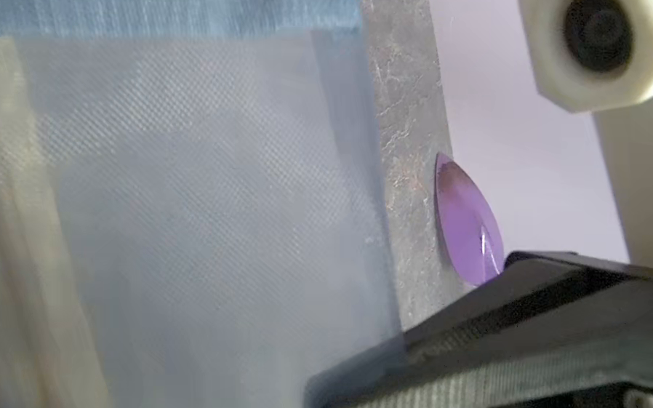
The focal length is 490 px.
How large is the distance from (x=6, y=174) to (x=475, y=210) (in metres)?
0.374

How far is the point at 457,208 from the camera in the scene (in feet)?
1.320

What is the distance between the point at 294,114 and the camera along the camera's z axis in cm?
12.4

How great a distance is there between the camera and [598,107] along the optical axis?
0.359 ft

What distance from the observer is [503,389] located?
4.30 inches

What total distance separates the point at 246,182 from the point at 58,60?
0.046 m

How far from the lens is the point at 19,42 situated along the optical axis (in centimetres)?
8.2

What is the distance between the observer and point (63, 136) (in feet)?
0.284

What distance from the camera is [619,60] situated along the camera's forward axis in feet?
0.346

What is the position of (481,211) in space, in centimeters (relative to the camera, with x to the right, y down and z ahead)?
(11.5, 0.8, 42.2)

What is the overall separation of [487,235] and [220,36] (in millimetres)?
347

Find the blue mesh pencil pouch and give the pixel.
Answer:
[117,194]

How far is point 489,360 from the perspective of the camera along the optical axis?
11.2 cm

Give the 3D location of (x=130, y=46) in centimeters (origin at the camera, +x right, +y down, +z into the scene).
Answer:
(-4.0, -3.0, 9.5)

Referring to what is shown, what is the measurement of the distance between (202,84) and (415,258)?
0.883 ft
